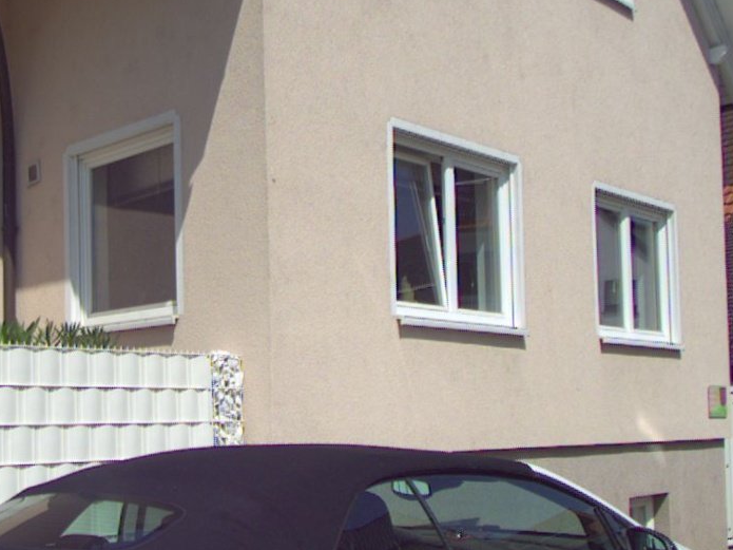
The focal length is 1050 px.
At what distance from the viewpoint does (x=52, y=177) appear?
8000mm

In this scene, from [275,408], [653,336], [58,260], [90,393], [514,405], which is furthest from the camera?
[653,336]

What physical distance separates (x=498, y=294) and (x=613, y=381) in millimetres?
1730

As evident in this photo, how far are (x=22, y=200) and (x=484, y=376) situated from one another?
3.89m

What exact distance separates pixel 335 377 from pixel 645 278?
5758 mm

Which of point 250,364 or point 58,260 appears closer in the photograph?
point 250,364

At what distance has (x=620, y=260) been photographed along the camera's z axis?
10990 mm

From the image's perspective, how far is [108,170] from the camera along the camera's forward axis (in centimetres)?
914

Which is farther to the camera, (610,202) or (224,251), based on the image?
(610,202)

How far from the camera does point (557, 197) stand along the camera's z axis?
9.78m

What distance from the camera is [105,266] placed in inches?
383

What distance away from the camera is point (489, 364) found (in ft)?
28.3

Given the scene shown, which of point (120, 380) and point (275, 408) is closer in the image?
point (120, 380)

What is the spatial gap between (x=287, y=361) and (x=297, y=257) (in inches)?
26.2

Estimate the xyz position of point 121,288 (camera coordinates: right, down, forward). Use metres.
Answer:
(-2.19, 0.10, 9.38)

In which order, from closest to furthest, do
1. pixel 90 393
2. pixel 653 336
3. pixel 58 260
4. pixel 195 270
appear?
pixel 90 393
pixel 195 270
pixel 58 260
pixel 653 336

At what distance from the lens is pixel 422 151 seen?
8533mm

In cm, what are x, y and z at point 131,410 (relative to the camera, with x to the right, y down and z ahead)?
(-133, 74, 589)

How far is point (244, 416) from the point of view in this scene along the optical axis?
260 inches

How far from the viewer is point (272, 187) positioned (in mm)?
6696

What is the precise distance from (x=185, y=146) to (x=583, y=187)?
4.29 metres

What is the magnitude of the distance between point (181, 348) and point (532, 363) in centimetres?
331

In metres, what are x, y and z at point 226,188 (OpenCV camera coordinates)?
(-0.91, -0.55, 6.89)
